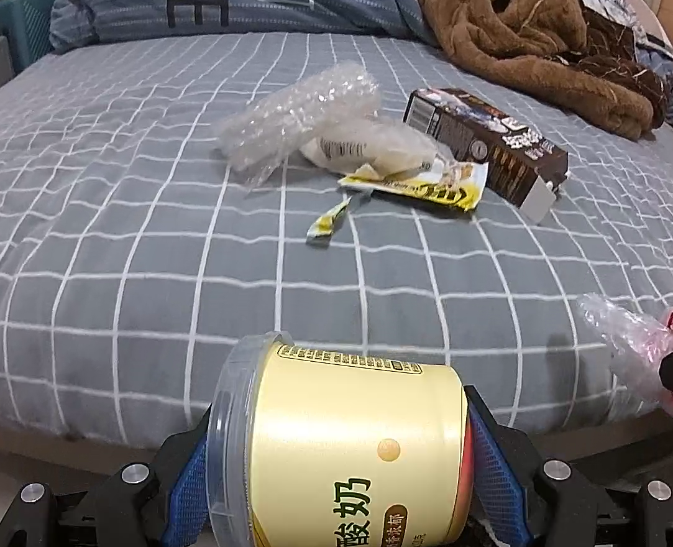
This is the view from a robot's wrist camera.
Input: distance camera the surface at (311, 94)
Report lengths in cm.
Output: It's roughly 28.5 centimeters from the lens.
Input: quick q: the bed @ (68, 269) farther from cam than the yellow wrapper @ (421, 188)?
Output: no
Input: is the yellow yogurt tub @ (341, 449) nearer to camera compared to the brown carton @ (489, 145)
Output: yes
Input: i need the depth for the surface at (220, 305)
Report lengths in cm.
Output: 21.0 centimeters, roughly.
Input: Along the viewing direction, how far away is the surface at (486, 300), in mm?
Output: 227 millimeters.
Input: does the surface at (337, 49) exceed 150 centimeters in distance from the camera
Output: no
